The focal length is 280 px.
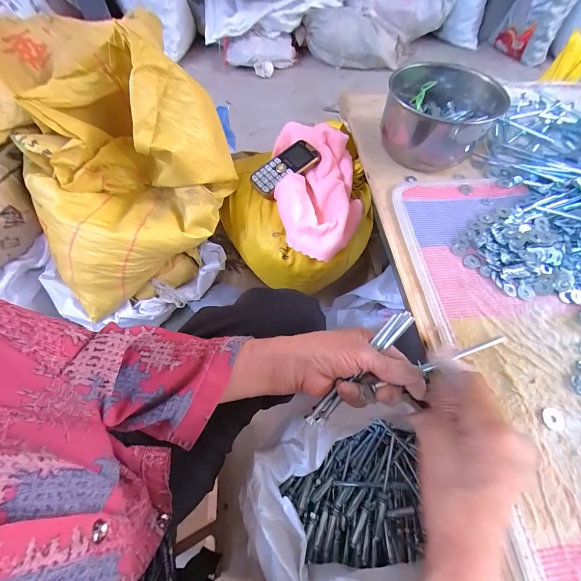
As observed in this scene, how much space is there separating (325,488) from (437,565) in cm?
28.2

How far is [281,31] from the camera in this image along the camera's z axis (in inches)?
56.40

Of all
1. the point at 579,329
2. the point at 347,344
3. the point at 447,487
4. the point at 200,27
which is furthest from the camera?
the point at 200,27

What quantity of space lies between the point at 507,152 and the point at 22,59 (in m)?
0.798

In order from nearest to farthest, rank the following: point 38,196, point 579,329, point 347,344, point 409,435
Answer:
point 347,344 < point 579,329 < point 38,196 < point 409,435

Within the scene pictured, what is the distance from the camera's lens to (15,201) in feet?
1.412

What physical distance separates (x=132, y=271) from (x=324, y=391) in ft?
1.249

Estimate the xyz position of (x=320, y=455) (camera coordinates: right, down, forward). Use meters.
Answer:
(0.041, 0.225, 0.376)

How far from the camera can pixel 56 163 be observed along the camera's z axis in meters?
0.396

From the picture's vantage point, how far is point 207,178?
44.3 centimetres

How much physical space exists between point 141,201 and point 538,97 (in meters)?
0.850

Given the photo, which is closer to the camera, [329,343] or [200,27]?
[329,343]

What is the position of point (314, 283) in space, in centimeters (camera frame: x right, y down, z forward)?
(4.3, -1.2, 50.2)

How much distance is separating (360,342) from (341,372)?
0.035m

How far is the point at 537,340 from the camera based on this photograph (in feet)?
1.021

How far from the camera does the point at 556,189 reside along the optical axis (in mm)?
409

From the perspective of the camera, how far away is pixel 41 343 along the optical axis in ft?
0.761

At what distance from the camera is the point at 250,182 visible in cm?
49.3

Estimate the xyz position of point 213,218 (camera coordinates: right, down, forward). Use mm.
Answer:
(-127, -119, 455)

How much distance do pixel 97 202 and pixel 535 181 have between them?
2.218 feet

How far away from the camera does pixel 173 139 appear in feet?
1.272

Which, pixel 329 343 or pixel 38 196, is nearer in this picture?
pixel 329 343

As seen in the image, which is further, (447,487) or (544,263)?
(544,263)
